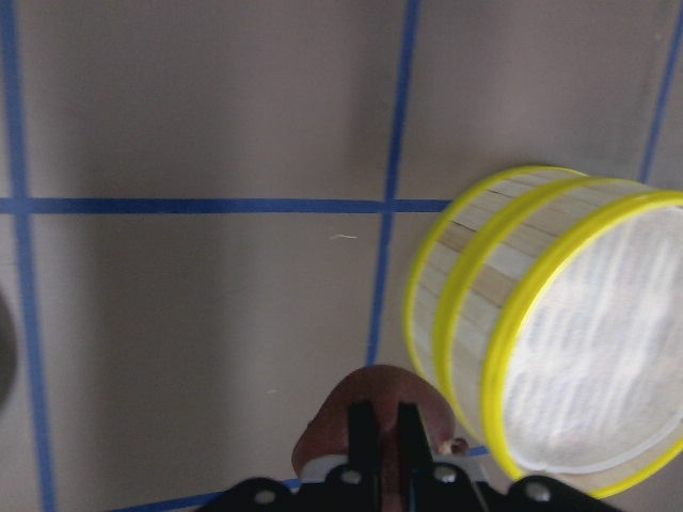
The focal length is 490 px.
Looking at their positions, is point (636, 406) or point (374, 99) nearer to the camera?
point (374, 99)

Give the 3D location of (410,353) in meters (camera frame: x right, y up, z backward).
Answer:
(0.053, -0.082, -0.410)

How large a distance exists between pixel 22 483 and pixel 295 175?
0.959 feet

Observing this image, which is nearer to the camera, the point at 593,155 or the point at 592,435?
the point at 592,435

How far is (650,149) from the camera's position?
0.435 metres

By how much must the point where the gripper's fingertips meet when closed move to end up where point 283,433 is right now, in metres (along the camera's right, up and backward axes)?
(-0.063, -0.088, -0.243)

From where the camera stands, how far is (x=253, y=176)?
33.6 centimetres

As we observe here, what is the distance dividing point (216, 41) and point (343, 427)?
0.254m

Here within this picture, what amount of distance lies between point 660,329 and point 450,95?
0.241 m

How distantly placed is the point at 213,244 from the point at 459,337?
178 mm

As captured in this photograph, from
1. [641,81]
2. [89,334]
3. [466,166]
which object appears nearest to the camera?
[89,334]

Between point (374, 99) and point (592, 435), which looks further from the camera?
point (592, 435)

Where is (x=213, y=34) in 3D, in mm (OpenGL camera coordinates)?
(-81, 136, -304)

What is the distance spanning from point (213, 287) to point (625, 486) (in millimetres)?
331

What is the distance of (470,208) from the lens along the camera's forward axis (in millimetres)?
369

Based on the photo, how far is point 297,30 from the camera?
12.50 inches

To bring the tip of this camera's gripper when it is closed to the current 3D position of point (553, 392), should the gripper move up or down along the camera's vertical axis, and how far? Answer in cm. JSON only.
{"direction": "down", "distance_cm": 4.3}

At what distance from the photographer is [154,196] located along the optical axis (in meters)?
0.320

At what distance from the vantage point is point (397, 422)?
0.146m

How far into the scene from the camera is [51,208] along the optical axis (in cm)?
30.4

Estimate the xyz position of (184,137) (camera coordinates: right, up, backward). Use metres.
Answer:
(-0.104, 0.076, -0.315)

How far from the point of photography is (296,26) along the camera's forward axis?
316 millimetres

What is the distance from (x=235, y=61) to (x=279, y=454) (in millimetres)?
304

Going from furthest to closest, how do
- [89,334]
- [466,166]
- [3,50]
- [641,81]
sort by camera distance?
[641,81] → [466,166] → [89,334] → [3,50]

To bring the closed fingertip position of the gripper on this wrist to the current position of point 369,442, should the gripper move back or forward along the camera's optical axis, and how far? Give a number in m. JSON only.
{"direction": "back", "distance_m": 0.029}

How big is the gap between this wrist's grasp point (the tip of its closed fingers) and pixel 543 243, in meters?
0.185

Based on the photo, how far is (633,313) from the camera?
1.204 ft
